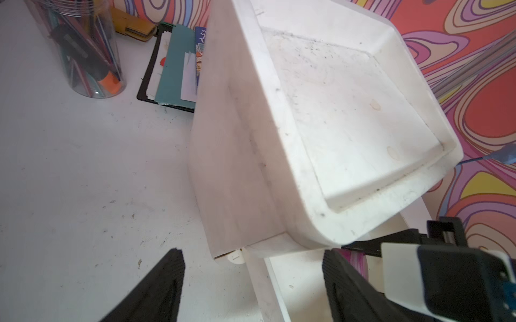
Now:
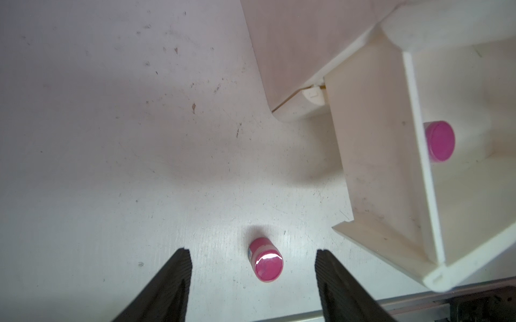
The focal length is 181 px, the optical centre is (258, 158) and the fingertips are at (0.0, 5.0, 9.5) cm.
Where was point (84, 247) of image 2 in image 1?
out of view
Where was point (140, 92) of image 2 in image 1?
[91, 257]
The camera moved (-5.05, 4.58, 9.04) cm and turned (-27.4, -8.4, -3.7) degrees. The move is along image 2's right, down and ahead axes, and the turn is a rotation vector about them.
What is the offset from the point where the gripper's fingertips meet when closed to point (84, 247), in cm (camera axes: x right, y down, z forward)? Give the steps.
Match in image 1: out of view, so can't triangulate
Depth by eye ≈ 17.6 cm
Right of the camera ≈ -17.0 cm
Down from the camera ≈ 8.2 cm
Offset = (right, down, depth) − fingertips = (-17.0, 8.2, 17.6) − (0.0, 5.0, 9.5) = (-17.0, 3.2, 8.1) cm
Between the fingers? no
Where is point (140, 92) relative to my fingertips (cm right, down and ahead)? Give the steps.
Match in image 1: (91, 257)
Lens distortion: small, but non-square pixels can throw off triangulation
Depth by eye ≈ 19.1 cm
Right of the camera ≈ -12.6 cm
Down from the camera ≈ -6.5 cm
Offset = (right, down, depth) − fingertips = (-12.6, -6.5, 19.1) − (0.0, 5.0, 9.5) = (-12.6, -11.5, 9.6) cm
Between the fingers? no
